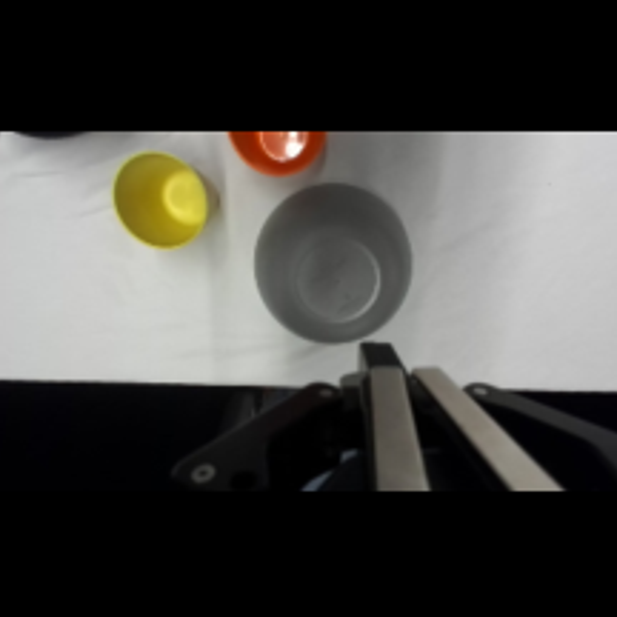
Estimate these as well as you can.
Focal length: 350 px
**Question:** How far does the point at column 55, row 152 lie from the point of view of this shot in mm? Leave out the unit.
**Answer:** 355

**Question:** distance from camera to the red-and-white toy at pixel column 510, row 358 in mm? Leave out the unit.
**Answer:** Not in the image.

**Question:** Find the grey bowl. Give the pixel, then the depth in mm.
**Answer:** column 332, row 264, 329mm

**Question:** Point to a yellow cup, then give the depth in mm.
**Answer:** column 164, row 201, 366mm

